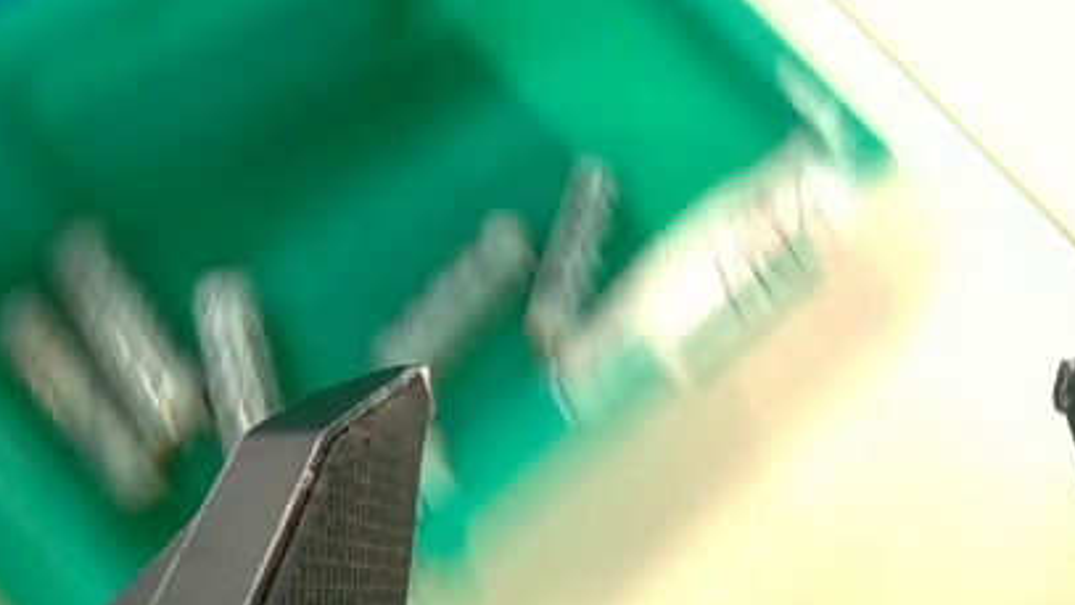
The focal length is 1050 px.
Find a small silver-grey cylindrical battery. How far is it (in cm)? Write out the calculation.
Pixel: (35, 336)
Endpoints: (8, 299), (149, 504)
Size in pixels = sqrt((149 - 8)**2 + (504 - 299)**2) = 249 px
True size ~ 5.4 cm
Depth = focal length * true size / size in pixels = 1050 * 5.4 / 249 = 22.8 cm
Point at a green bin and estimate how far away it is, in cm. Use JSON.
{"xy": [418, 56], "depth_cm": 26.7}
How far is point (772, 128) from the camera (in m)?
0.229
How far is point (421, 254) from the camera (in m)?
0.249
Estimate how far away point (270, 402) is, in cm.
22.6
